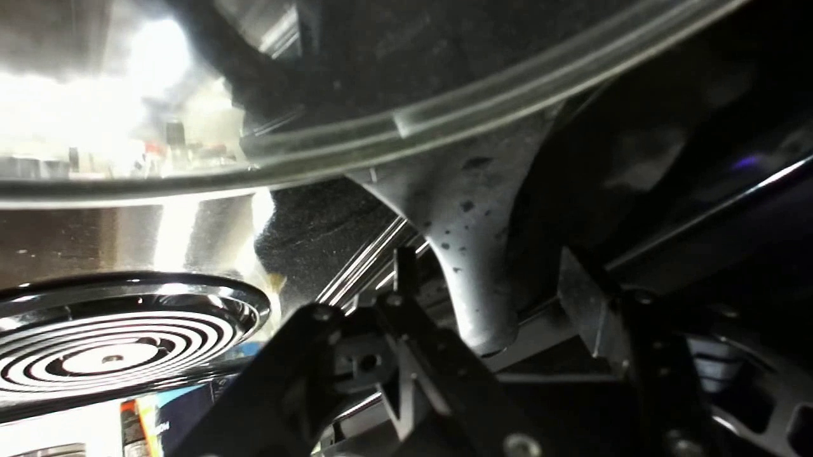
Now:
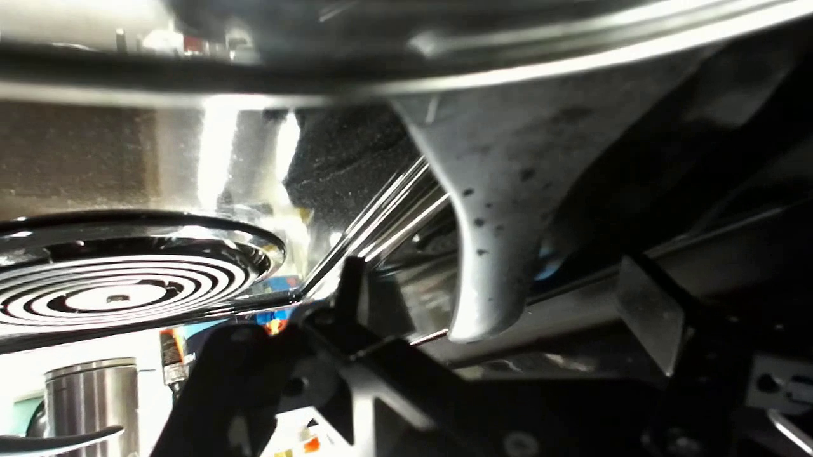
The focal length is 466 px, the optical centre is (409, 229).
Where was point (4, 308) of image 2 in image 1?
[5, 374]
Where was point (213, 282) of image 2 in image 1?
[203, 338]
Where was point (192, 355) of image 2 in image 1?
[165, 423]
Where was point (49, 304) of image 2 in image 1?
[48, 368]
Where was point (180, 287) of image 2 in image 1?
[171, 345]
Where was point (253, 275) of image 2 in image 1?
[239, 333]
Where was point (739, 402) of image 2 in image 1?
on the gripper
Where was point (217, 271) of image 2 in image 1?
[207, 327]
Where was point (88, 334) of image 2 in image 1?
[63, 405]
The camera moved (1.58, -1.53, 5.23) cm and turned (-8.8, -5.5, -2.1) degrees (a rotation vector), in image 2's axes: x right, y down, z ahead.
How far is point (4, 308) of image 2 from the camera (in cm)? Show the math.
Same point in image 1: (5, 374)
Lens distortion: small
Corrected for the turn = (5, 374) rotated by (8.8, 5.5, 2.1) degrees = (85, 279)
Parallax in x = 85 − 4 = 81 px
Pixels from centre = 85 − 409 = -324 px
Depth = (focal length × move right − pixels from centre × move ahead) / parallax = (466 × 1.58 − (-324) × 5.23) / 81 = (736.28 − (-1694.52)) / 81 = 2430.8 / 81 = 30.0 cm
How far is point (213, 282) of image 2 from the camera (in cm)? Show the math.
Same point in image 1: (203, 338)
Lens distortion: small
Corrected for the turn = (203, 338) rotated by (8.8, 5.5, 2.1) degrees = (256, 256)
Parallax in x = 256 − 213 = 43 px
Pixels from centre = 256 − 409 = -153 px
Depth = (focal length × move right − pixels from centre × move ahead) / parallax = (466 × 1.58 − (-153) × 5.23) / 43 = (736.28 − (-800.19)) / 43 = 1536.47 / 43 = 35.7 cm
